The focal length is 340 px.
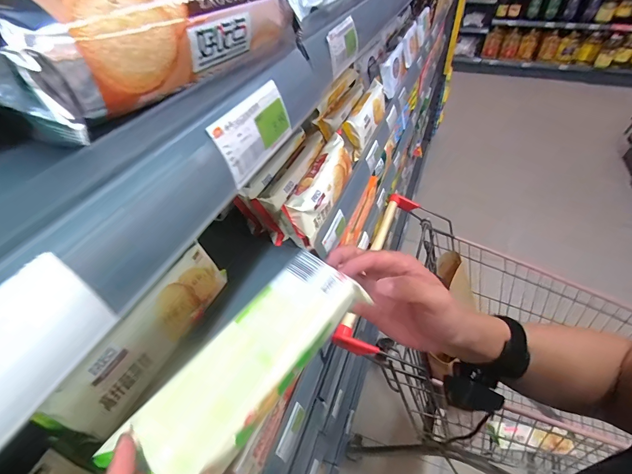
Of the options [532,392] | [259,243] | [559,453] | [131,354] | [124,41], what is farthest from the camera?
[559,453]

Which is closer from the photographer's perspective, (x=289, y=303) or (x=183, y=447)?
(x=183, y=447)

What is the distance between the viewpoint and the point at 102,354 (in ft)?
0.957

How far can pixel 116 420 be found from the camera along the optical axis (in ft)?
0.982

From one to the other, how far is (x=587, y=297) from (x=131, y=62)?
111.3 cm

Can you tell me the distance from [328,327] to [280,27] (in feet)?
0.770

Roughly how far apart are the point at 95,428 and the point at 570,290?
3.491 feet

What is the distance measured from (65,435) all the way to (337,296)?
0.254 meters

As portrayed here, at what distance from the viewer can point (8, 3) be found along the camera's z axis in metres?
0.133

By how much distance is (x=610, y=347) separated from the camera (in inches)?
14.67

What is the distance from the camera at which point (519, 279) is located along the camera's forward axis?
0.957 metres

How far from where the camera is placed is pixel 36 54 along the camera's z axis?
0.442ft

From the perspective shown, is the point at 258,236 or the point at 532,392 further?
the point at 258,236

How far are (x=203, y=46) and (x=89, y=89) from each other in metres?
0.077

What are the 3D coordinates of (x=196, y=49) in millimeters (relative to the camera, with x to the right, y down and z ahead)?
(-70, -109, 199)

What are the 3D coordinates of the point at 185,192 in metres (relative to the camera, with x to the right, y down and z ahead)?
(-0.085, -0.029, 0.220)

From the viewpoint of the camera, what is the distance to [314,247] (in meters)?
0.462

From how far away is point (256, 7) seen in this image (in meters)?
0.235

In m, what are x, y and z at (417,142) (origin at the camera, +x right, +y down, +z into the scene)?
(0.555, -0.514, 1.850)

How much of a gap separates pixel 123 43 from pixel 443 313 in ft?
0.933

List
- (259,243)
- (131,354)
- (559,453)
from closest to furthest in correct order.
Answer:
(131,354) → (259,243) → (559,453)

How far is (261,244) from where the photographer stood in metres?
0.480

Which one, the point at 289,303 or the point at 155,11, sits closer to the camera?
the point at 155,11
